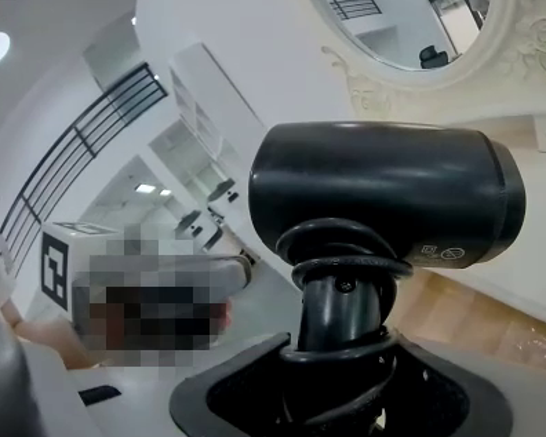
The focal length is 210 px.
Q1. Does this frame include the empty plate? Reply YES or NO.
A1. NO

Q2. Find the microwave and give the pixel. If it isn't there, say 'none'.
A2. none

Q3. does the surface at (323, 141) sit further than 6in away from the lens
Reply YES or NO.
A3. NO

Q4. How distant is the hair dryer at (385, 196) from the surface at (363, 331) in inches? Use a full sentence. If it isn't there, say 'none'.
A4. The actual distance between the surface at (363, 331) and the hair dryer at (385, 196) is close to 2.3in.

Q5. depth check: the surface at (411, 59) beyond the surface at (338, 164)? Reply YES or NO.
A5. YES

